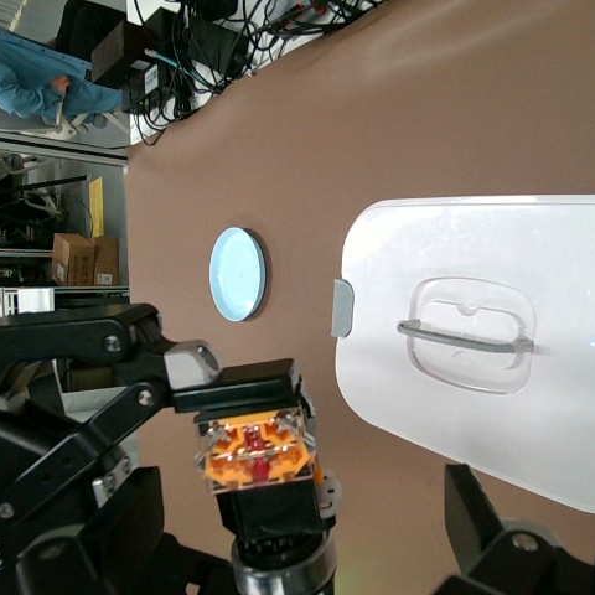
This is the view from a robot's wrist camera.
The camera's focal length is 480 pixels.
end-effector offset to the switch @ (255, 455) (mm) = left by 14, up by 12, back by 11
